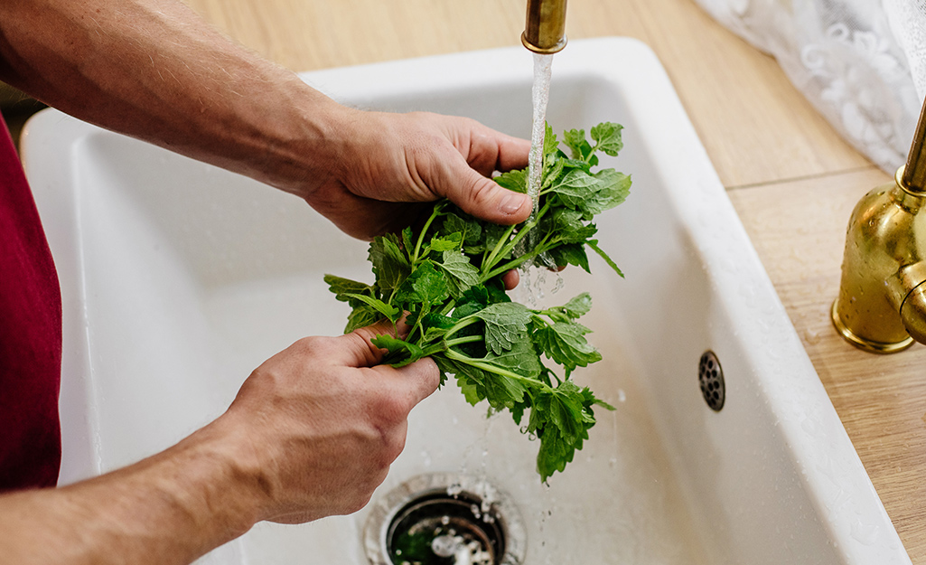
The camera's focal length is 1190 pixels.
Question: How wide does the bunch of green herbs measure?
(1) 9.8 cm (2) 15.2 cm
Answer: 2

Question: How long would the drain strainer at (712, 381) be if I held it up to a ruler?
(1) 6.4 cm (2) 4.3 cm
Answer: 2

